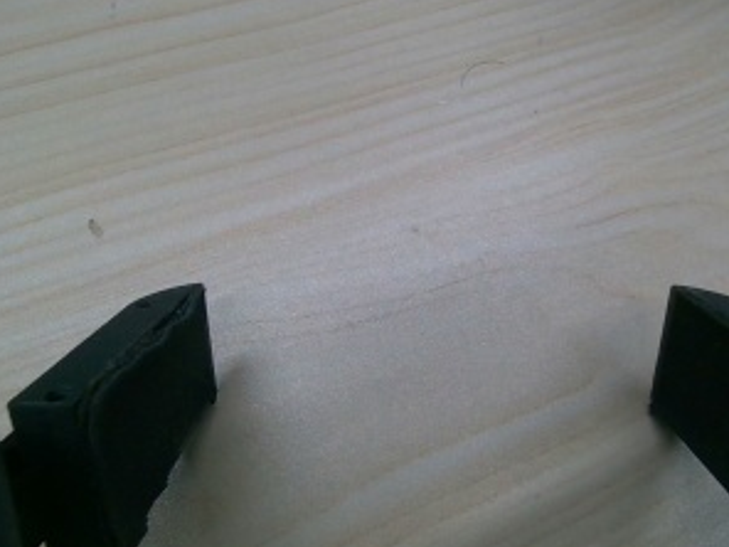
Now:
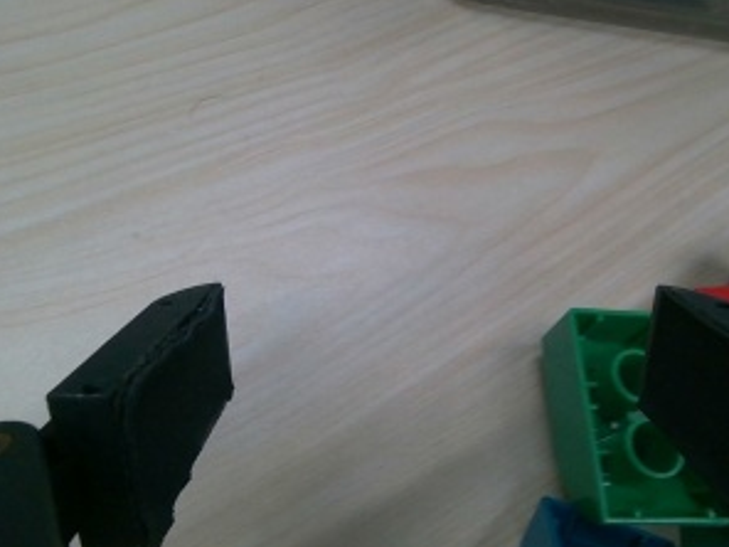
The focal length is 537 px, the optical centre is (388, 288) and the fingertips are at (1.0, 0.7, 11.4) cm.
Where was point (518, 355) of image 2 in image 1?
out of view
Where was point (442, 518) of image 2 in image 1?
out of view
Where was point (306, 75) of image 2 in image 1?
[597, 38]
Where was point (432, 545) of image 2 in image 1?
out of view
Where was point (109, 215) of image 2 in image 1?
[380, 202]
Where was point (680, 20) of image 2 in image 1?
out of view
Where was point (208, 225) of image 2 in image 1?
[506, 220]
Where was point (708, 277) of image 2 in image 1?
out of view
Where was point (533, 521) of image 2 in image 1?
out of view
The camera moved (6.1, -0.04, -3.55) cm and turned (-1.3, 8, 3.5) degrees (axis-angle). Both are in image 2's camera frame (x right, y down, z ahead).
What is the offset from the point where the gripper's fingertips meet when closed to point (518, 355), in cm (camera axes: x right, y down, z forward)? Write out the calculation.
In image 1: out of view, so can't triangulate
Estimated depth ≈ 14.7 cm
Right of the camera = (x − centre x) × depth ÷ focal length = (518 − 388) × 14.7 ÷ 537 = 3.6 cm
Down from the camera = (y − centre y) × depth ÷ focal length = (355 − 288) × 14.7 ÷ 537 = 1.8 cm
Offset = (right, down, depth) − fingertips = (3.6, 1.8, 14.7) − (1.0, 0.7, 11.4) = (2.6, 1.1, 3.3) cm
Between the fingers? no
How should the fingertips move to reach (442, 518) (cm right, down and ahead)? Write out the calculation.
In image 1: out of view, so can't triangulate
Estimated depth ≈ 12.6 cm
Right of the camera = (x − centre x) × depth ÷ focal length = (442 − 388) × 12.6 ÷ 537 = 1.3 cm
Down from the camera = (y − centre y) × depth ÷ focal length = (518 − 288) × 12.6 ÷ 537 = 5.4 cm
Offset = (right, down, depth) − fingertips = (1.3, 5.4, 12.6) − (1.0, 0.7, 11.4) = (0.3, 4.7, 1.2) cm
Between the fingers? no
